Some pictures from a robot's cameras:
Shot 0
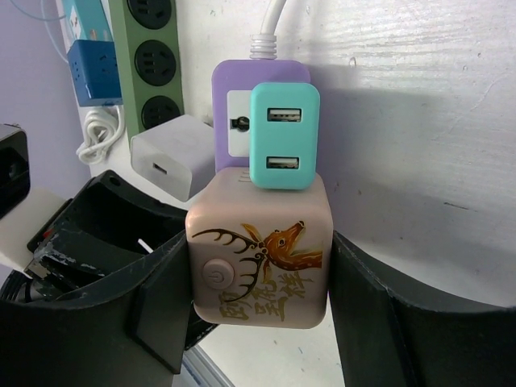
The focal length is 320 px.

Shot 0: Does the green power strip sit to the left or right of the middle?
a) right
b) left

b

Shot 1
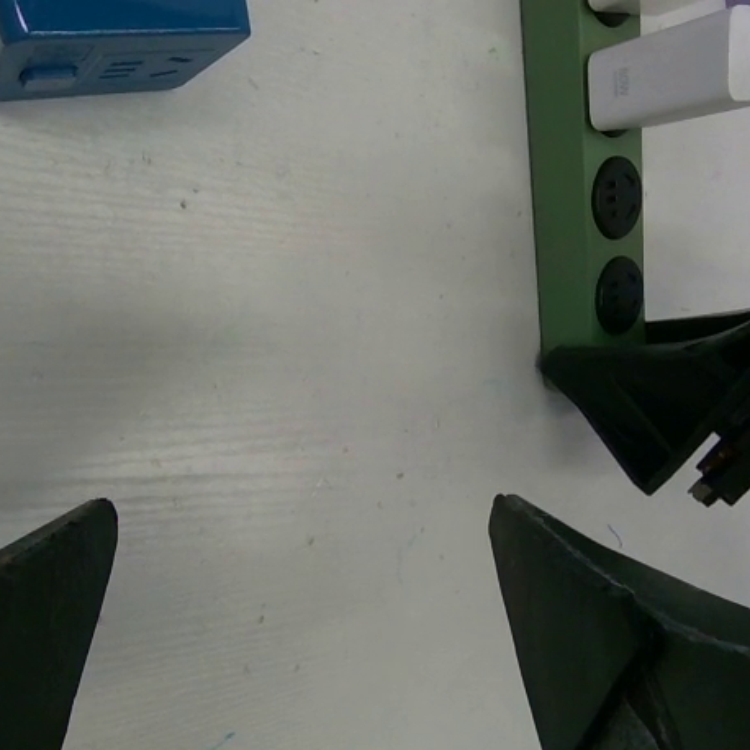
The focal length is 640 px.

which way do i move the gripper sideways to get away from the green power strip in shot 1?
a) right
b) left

b

